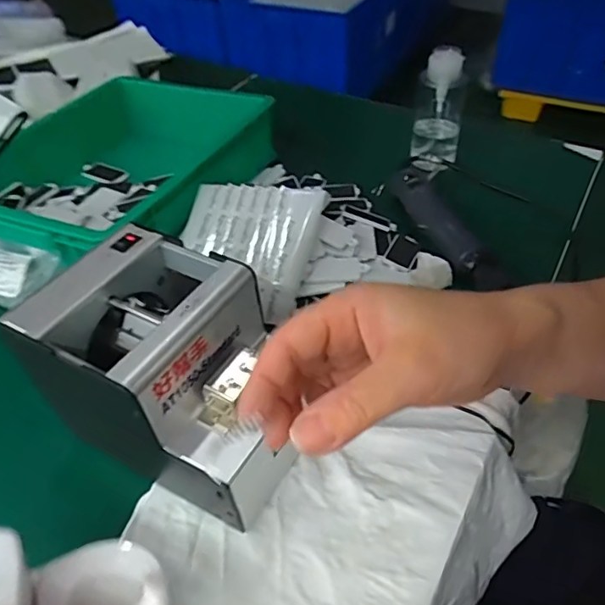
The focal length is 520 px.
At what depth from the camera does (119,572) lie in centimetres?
30.2

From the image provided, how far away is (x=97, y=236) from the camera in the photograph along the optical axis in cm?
50.8

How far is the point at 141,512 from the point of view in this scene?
1.306 feet

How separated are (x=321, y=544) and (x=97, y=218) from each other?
459mm

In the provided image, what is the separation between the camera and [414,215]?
1.983 feet

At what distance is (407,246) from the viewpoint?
0.608 metres

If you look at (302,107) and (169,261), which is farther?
(302,107)

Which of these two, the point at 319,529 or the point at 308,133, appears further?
the point at 308,133

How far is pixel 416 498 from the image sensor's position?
1.283ft

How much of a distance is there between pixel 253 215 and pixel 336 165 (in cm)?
34.2

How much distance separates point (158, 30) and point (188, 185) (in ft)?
5.960

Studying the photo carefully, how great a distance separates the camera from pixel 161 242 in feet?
1.352

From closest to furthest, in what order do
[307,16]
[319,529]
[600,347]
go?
[600,347] → [319,529] → [307,16]

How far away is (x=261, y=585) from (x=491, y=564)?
0.790 ft

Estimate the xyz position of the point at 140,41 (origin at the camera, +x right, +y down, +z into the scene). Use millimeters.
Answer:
(-277, -446, 967)

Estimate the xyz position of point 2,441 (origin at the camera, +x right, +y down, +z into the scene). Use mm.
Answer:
(-343, 161, 611)

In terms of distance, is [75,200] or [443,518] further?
[75,200]

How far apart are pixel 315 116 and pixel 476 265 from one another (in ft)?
1.385

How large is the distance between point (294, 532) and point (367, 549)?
2.20 inches

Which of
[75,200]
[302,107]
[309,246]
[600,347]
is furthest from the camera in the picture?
[302,107]

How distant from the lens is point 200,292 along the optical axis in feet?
1.185

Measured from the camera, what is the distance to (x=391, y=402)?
215 mm

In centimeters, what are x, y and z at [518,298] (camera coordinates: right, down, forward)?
(10.5, -0.2, 25.1)
